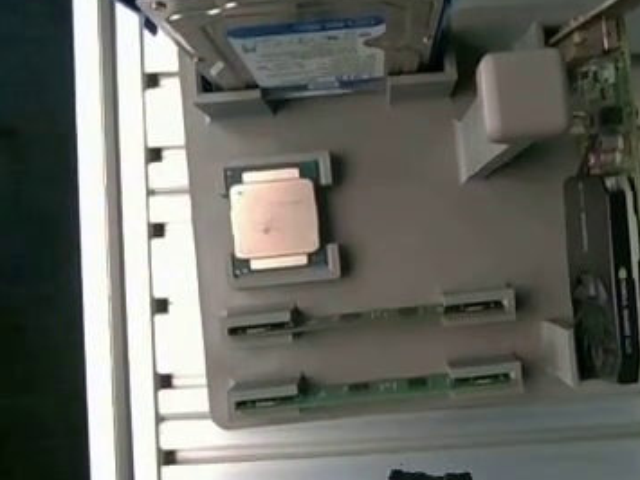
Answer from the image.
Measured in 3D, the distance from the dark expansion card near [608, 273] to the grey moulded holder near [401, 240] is 11.0 cm.
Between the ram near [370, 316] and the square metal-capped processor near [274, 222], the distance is 6.7 cm.
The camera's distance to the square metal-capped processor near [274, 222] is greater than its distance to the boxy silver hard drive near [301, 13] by 11.3 cm.
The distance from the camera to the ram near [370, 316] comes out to 35.9 cm.
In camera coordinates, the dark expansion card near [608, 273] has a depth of 29.2 cm.
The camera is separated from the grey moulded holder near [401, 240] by 36.6 cm.
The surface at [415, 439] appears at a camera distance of 37.2 cm.
